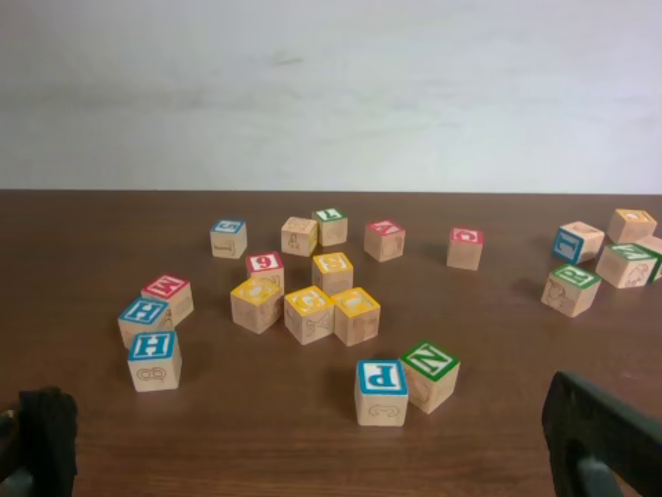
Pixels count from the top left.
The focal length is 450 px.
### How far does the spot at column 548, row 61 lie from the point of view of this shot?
It's 55.1 cm away.

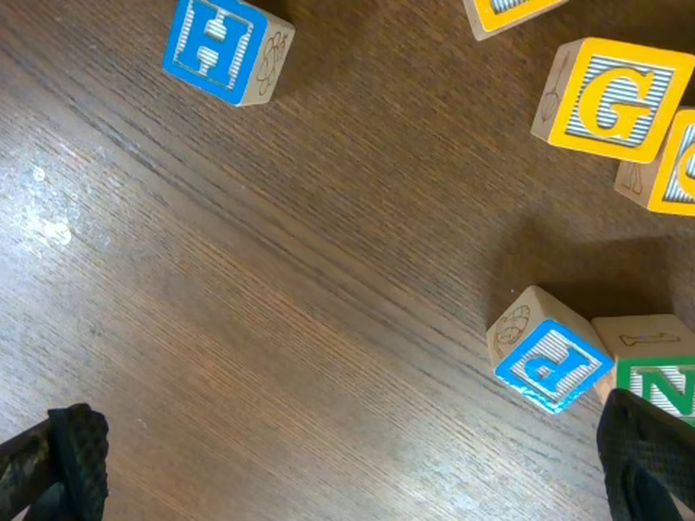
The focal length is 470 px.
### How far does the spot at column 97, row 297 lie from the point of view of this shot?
It's 23.4 cm away.

